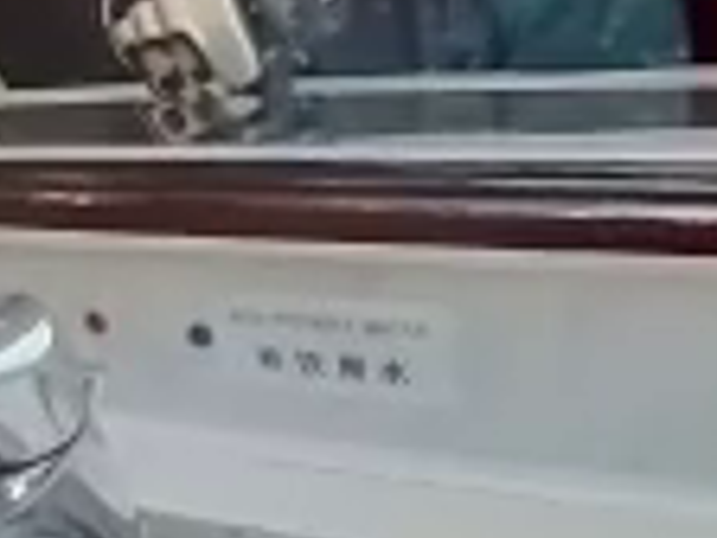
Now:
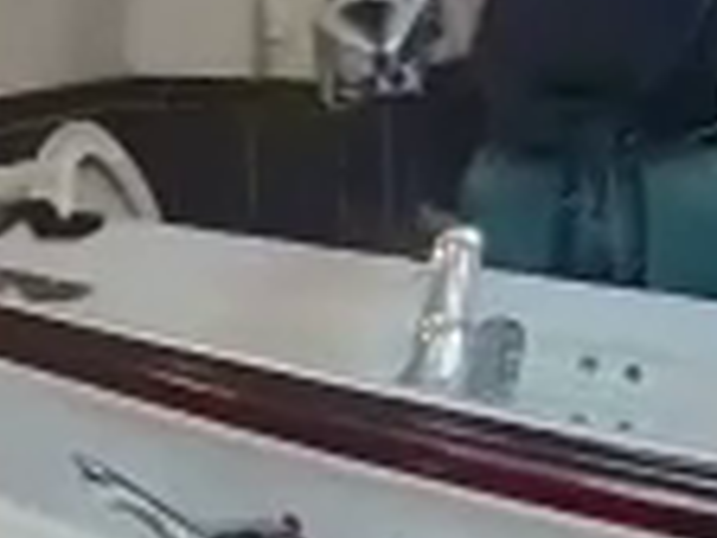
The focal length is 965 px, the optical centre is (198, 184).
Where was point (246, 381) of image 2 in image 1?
[30, 176]
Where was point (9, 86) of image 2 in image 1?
out of view
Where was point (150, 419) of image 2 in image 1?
out of view
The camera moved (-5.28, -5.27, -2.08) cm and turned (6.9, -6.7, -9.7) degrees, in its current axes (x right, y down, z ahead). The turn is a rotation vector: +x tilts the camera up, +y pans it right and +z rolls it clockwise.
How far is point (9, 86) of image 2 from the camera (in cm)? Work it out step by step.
In image 1: out of view, so can't triangulate
Depth ≈ 194.8 cm
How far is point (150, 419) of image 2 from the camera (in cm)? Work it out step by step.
In image 1: out of view, so can't triangulate
Depth ≈ 48.0 cm
